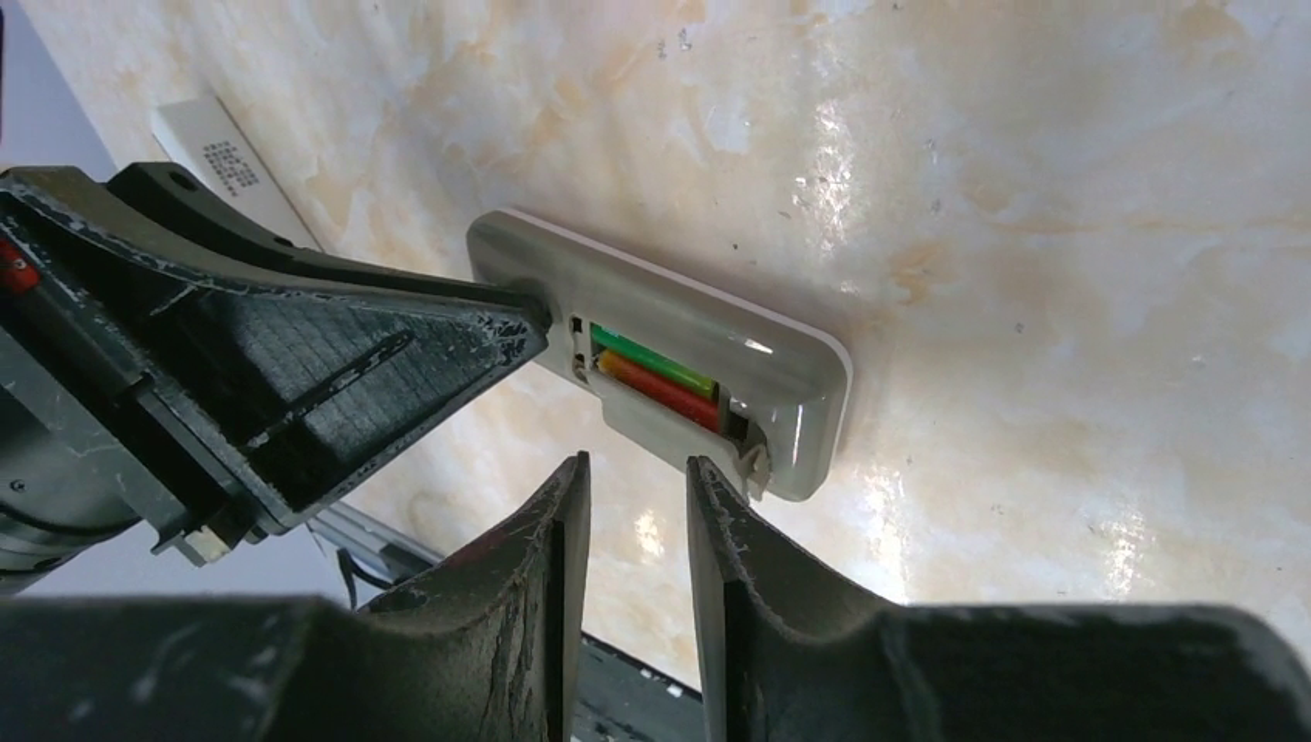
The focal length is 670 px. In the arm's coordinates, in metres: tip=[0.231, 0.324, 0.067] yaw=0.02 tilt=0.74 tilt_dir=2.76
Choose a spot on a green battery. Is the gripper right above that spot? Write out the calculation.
Green battery: pixel (643, 356)
Going straight down, the gripper lands at: (723, 399)
Error right in the picture ≈ -0.028 m
Error up in the picture ≈ 0.000 m
Picture right, in the arm's axes = (cos(yaw), sin(yaw)) = (cos(0.02), sin(0.02)) = (1.000, 0.020)
Picture up, in the arm's axes = (-sin(yaw), cos(yaw)) = (-0.020, 1.000)
Move = error right × picture right + error up × picture up = -0.028 × (1.000, 0.020) + 0.000 × (-0.020, 1.000) = (-0.028, -0.001) m
New position = tip + move = (0.231, 0.324) + (-0.028, -0.001) = (0.203, 0.323) m
Length of the move = √((-0.028)² + (-0.001)²) = 0.028 m
Lined up (within 0.02 m)? 0.028 ≥ 0.02, so no
